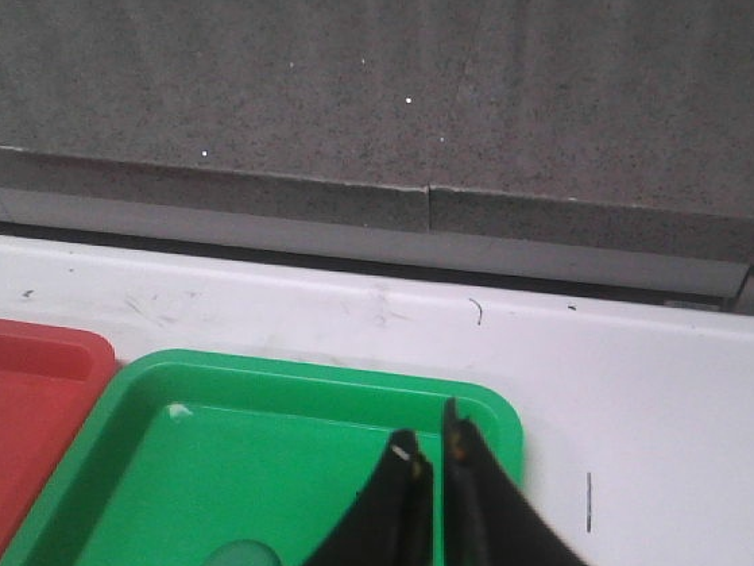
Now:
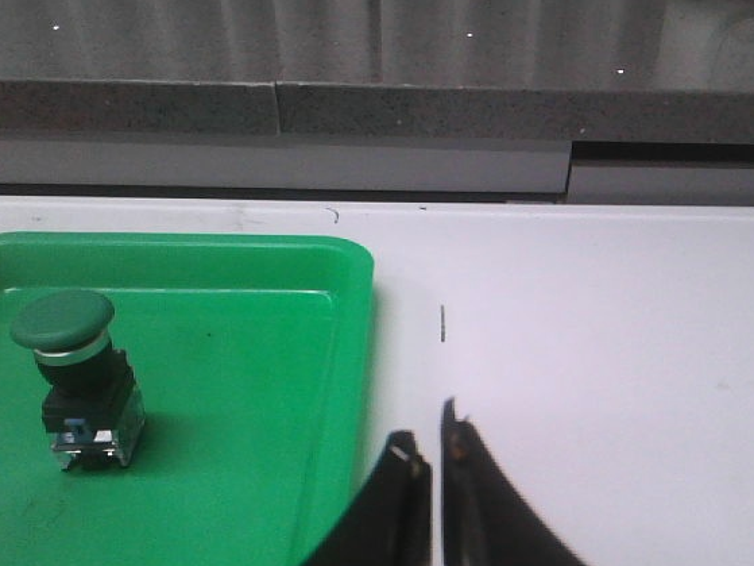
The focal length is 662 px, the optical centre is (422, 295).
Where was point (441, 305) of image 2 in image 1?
[588, 473]
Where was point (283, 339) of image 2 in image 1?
hidden
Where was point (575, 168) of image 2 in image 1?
[751, 279]
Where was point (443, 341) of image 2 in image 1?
[589, 530]
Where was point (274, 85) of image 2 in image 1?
[427, 190]
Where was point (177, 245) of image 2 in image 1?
[327, 385]
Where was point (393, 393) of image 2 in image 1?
out of view
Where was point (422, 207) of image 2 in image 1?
[573, 306]
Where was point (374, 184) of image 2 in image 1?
[521, 272]
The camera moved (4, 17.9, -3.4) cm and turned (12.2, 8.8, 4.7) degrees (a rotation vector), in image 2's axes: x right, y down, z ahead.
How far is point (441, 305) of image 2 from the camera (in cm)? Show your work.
Same point in image 1: (588, 473)
Lens distortion: small
Without the rotation = (588, 473) rotated by (-12.2, -8.8, -4.7) degrees = (513, 617)
Parallax in y = 617 - 305 = 312 px
Pixels from centre = 617 - 295 = 322 px
Depth = (focal length * move down - pixels from centre * move ahead) / parallax = (662 * 17.9 - 322 * (-3.4)) / 312 = (11849.8 - (-1094.8)) / 312 = 12944.6 / 312 = 41.5 cm
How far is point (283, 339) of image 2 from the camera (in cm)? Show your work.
Same point in image 1: hidden, so can't triangulate
Depth ~ 38.4 cm
